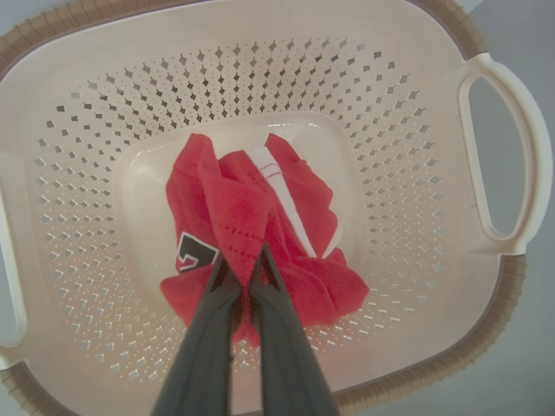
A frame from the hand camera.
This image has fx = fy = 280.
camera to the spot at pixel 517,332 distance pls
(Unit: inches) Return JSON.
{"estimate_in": 15.1}

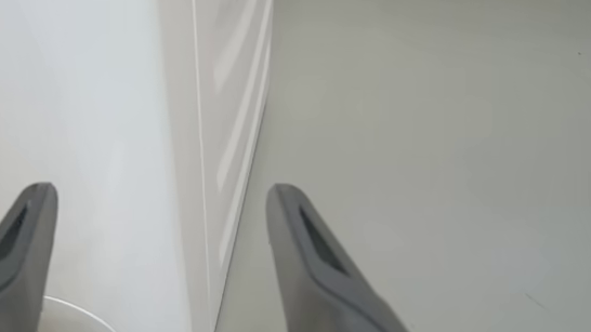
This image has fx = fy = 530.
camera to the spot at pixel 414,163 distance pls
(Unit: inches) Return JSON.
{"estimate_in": 26.1}

